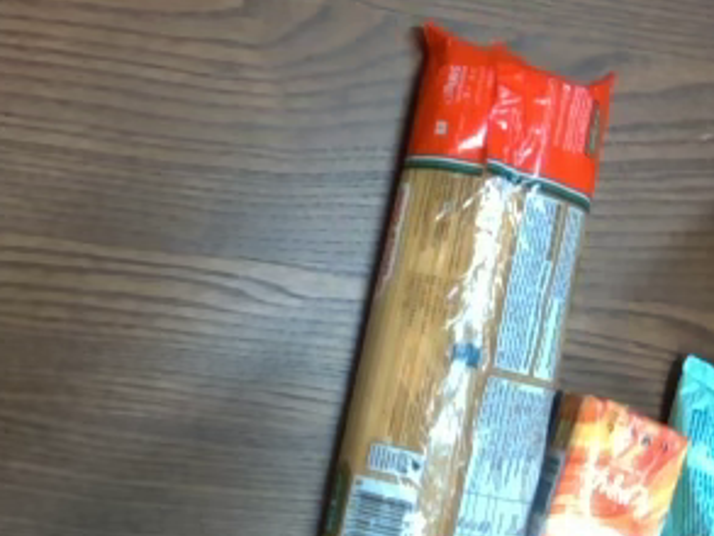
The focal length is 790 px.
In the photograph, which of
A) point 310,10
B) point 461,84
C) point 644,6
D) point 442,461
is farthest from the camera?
point 644,6

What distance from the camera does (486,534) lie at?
0.320 meters

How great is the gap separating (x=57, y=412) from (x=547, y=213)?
22.2cm

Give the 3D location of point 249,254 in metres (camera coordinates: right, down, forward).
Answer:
(-0.048, -0.006, 0.349)

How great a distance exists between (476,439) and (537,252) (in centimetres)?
8.1

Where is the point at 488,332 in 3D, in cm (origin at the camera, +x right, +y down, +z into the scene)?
(5.3, 2.6, 32.4)

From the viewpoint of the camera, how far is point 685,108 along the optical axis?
1.285 ft

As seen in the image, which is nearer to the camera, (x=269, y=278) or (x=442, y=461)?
(x=442, y=461)

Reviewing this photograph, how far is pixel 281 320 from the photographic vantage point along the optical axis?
34.8 centimetres

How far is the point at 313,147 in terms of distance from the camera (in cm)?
35.8

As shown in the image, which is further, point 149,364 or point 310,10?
point 310,10

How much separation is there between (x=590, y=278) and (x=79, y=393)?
0.236 m

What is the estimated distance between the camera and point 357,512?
1.048 feet

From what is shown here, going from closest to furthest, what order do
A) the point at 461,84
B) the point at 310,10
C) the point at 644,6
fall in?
the point at 461,84, the point at 310,10, the point at 644,6

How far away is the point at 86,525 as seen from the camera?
1.073 feet

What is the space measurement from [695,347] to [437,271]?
14.3 centimetres

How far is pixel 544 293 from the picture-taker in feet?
1.095

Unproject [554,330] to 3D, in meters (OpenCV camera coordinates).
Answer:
(0.083, 0.026, 0.338)

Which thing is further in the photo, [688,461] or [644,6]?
[644,6]

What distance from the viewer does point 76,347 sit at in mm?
333

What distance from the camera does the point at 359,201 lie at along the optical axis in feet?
1.179

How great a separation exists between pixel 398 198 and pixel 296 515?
144 mm

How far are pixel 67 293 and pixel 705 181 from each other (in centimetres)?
30.2
